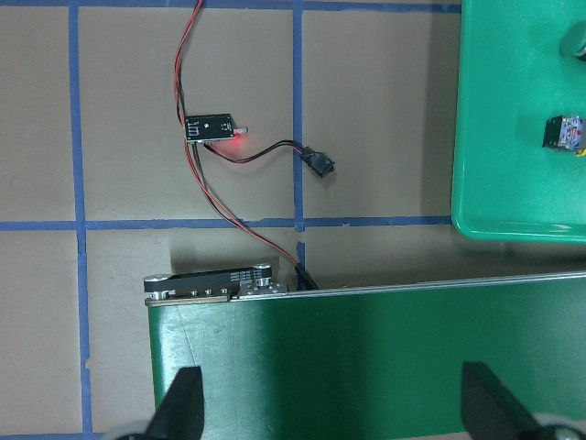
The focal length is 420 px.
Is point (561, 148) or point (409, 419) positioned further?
point (561, 148)

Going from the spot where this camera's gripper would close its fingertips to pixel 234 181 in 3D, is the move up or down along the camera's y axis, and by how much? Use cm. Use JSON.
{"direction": "up", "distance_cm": 10.1}

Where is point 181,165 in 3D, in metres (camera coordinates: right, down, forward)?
(-0.128, -0.060, 0.471)

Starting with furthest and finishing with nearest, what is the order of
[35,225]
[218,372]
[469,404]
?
[35,225] > [218,372] > [469,404]

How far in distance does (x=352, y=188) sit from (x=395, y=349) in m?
0.180

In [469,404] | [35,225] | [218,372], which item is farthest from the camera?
[35,225]

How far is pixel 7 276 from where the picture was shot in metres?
0.465

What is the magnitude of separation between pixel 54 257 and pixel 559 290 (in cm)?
53.5

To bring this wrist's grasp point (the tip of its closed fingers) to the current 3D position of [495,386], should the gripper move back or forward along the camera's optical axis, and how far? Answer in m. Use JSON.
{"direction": "back", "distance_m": 0.035}

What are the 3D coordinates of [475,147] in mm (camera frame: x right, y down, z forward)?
(204, -82, 484)

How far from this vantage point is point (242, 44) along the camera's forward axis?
46.8cm

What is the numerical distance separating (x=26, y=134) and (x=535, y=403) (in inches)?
23.83

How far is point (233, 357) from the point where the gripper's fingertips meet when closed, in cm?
26.5

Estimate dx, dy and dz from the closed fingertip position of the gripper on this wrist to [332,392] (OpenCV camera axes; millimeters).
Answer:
(23, 110, 251)

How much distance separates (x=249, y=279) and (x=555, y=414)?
13.44 inches

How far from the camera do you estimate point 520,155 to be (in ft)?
1.602

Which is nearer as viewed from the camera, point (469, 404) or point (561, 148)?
point (469, 404)

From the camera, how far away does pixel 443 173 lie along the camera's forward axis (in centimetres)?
48.8

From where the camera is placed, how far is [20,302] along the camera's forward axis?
46.8 cm

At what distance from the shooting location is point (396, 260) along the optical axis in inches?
19.29

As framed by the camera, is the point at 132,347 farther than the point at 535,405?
Yes

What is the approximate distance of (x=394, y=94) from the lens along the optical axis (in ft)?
1.578

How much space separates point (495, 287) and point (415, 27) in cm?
29.7

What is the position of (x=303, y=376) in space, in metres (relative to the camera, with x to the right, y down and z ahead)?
(0.006, 0.152, 0.409)

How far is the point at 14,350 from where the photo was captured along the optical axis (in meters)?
0.470

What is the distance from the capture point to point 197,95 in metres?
0.468

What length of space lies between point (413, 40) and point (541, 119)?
174 mm
